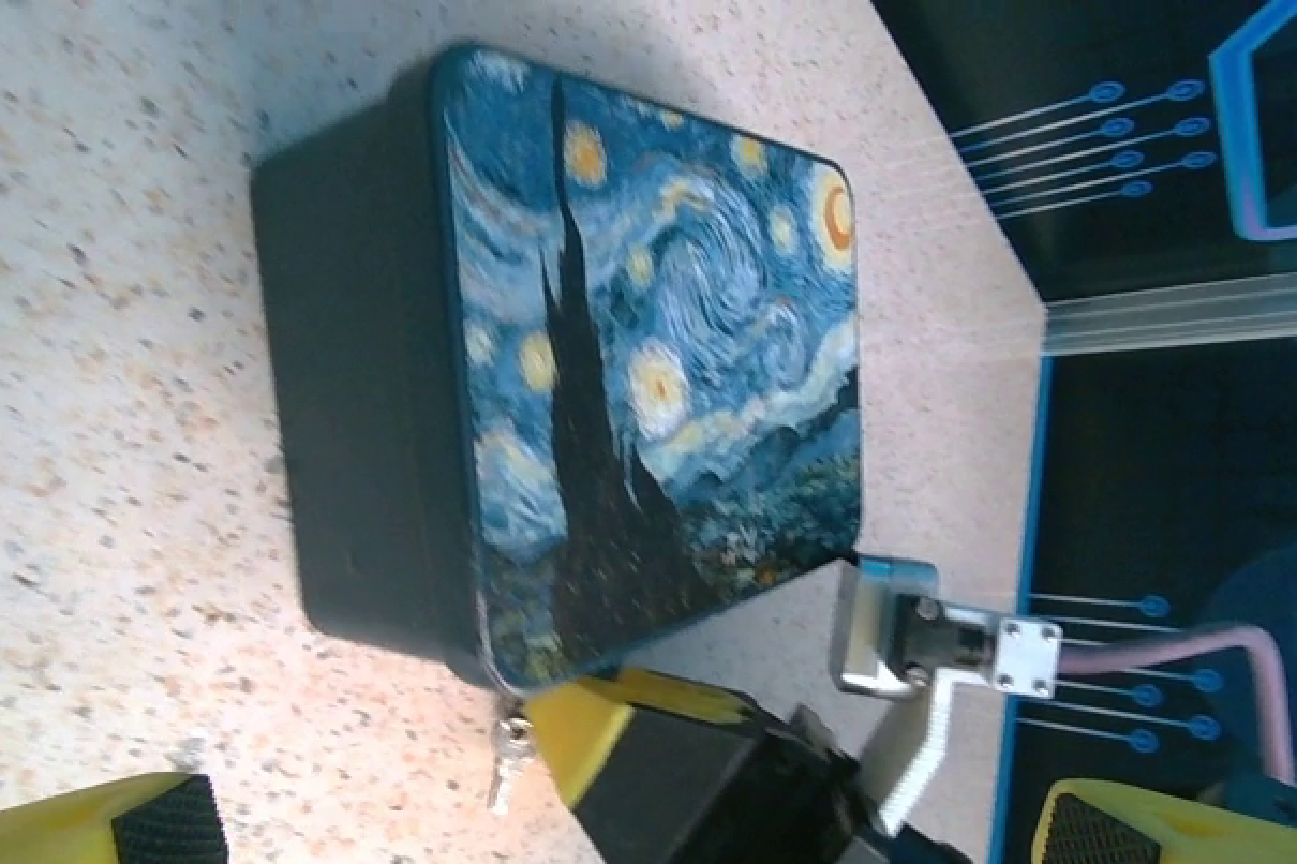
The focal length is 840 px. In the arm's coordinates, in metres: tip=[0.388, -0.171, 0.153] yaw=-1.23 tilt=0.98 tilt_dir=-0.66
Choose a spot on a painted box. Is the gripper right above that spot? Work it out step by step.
Painted box: pixel (633, 344)
Spot straight below the gripper: (128, 667)
Error right in the image ≈ 0.079 m
Error up in the image ≈ 0.073 m
Image right, in the arm's axes = (cos(yaw), sin(yaw)) = (cos(-1.23), sin(-1.23)) = (0.334, -0.942)
Image up, in the arm's axes = (-sin(yaw), cos(yaw)) = (0.942, 0.334)
Move = error right × image right + error up × image up = 0.079 × (0.334, -0.942) + 0.073 × (0.942, 0.334) = (0.095, -0.050) m
Target = tip + move = (0.388, -0.171) + (0.095, -0.050) = (0.483, -0.221) m
Distance to move = √(0.095² + (-0.050)²) = 0.107 m
Lined up (within 0.02 m)? 0.107 ≥ 0.02, so no
